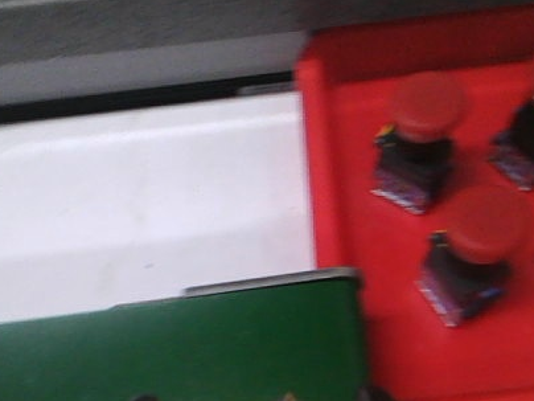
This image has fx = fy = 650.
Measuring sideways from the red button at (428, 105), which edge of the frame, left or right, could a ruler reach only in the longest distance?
Left

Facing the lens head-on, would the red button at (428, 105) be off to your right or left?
Left

